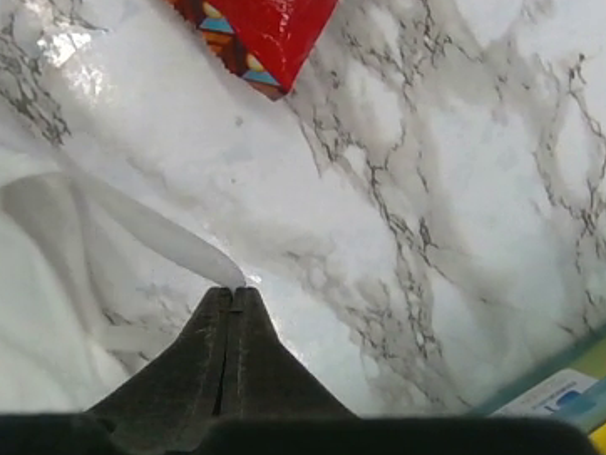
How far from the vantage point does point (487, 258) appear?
1.129 ft

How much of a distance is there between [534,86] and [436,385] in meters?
0.161

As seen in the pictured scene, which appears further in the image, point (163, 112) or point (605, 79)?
point (605, 79)

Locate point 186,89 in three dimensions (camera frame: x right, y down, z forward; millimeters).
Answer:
(-53, -63, 297)

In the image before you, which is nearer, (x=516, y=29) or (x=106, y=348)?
(x=106, y=348)

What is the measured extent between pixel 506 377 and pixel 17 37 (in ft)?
0.960

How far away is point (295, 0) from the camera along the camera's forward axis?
0.257 meters

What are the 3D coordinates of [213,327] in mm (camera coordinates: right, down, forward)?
(-16, 18, 117)

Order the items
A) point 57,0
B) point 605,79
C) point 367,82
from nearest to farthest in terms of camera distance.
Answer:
point 57,0
point 367,82
point 605,79

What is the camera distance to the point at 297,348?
324mm

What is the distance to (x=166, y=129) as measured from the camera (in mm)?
297

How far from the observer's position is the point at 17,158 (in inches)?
10.12

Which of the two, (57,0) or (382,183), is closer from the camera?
(57,0)

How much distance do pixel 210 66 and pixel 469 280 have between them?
16.9 centimetres

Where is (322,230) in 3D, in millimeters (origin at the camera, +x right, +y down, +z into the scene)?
(9, 1, 321)

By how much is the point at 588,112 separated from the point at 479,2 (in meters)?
0.083

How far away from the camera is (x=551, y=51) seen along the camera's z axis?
0.341 m

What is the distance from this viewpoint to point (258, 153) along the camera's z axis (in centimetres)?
30.9

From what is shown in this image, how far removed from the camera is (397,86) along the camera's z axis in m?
0.322

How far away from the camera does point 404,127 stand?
32.5 cm

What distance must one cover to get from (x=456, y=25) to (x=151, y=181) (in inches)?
6.57

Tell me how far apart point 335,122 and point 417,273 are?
8.6cm

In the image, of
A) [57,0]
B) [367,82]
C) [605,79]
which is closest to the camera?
[57,0]
